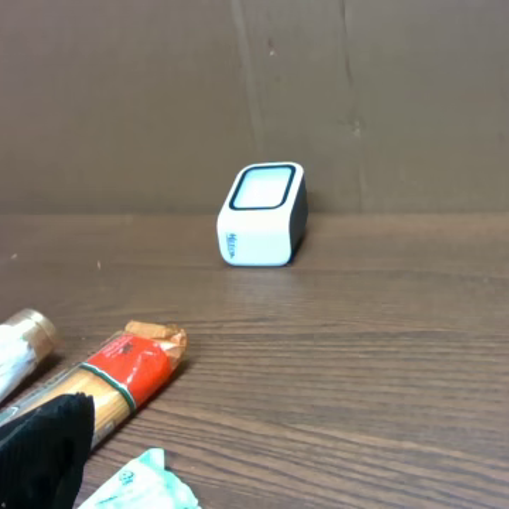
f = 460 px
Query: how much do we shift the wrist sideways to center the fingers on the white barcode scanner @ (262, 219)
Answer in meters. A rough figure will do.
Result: 0.06 meters left
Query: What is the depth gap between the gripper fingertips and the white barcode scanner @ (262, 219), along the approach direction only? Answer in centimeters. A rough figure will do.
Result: 42 centimeters
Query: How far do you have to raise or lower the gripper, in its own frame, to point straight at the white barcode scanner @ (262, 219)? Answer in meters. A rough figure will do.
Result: 0.11 meters down
